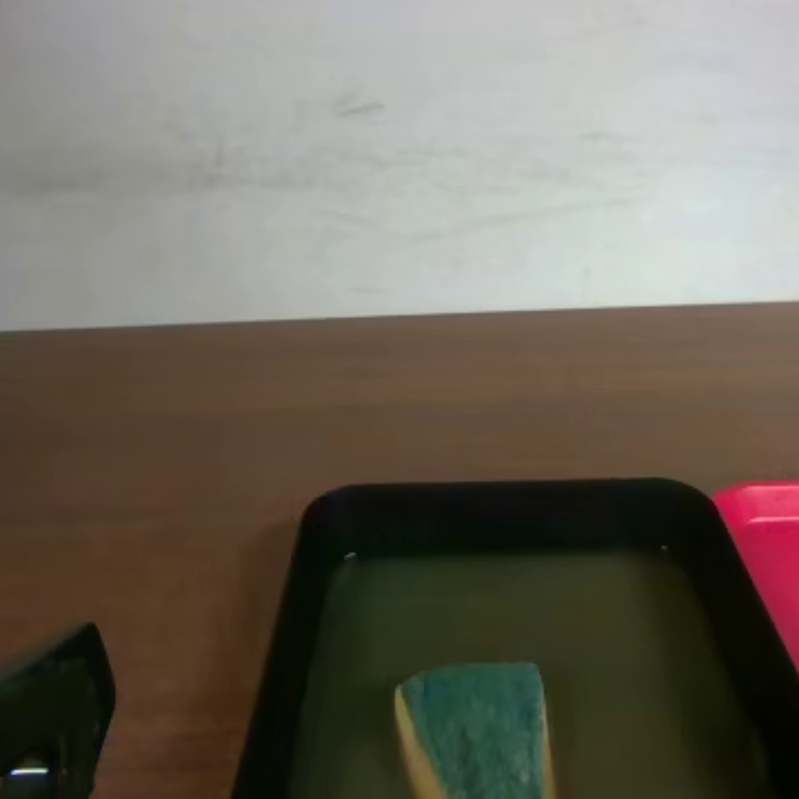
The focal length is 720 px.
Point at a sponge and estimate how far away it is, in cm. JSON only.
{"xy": [471, 706], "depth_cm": 24.9}
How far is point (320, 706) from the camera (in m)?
0.282
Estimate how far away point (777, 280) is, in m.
0.637
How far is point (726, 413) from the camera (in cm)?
48.1
